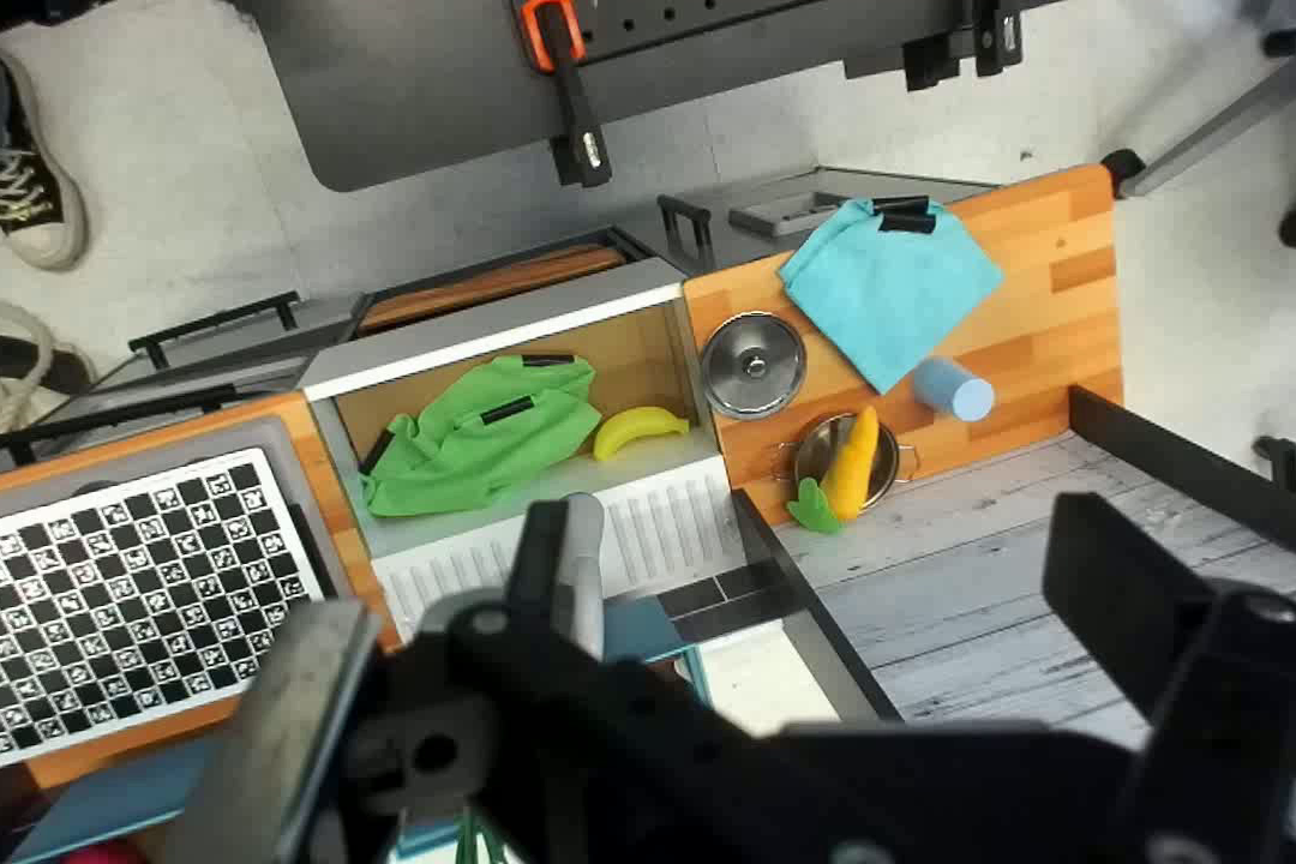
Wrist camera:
1. Estimate the cloth near x=886, y=289's real width, not how big it looks in the image. Say it as you would aloud.
Fifteen centimetres.
2. How far off is the cloth near x=886, y=289 from whoever took this picture? Say it as you would aloud.
Seventy-four centimetres.
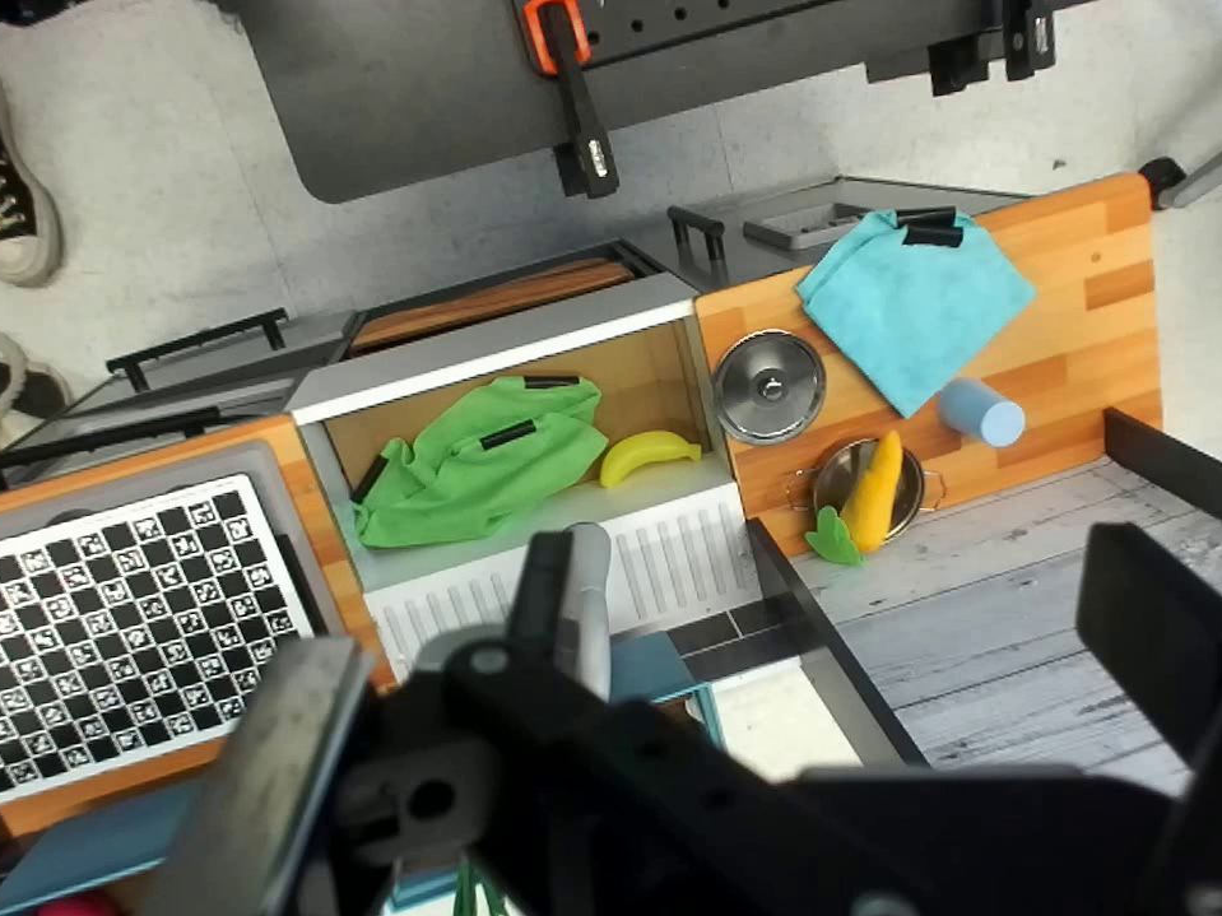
3. How far off is the cloth near x=910, y=303 from whoever took this picture? Say it as you would aloud.
Seventy-four centimetres.
